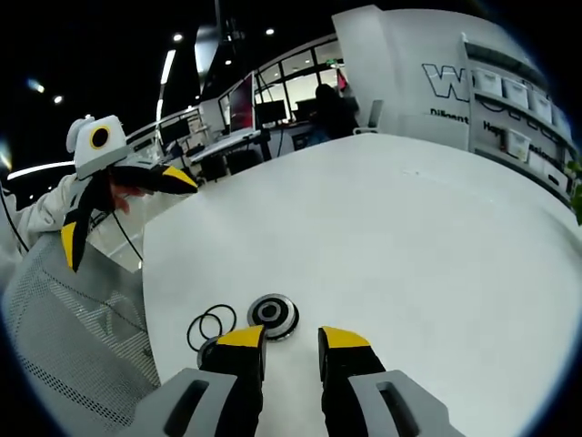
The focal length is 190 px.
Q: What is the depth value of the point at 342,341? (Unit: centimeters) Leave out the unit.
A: 8.1
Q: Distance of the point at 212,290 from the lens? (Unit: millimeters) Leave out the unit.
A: 207
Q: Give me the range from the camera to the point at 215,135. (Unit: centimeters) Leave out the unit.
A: 381.8
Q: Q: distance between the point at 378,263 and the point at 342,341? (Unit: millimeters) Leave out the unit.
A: 139
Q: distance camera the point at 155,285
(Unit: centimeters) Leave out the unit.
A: 22.5
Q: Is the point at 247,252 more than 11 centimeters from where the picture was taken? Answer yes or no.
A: Yes
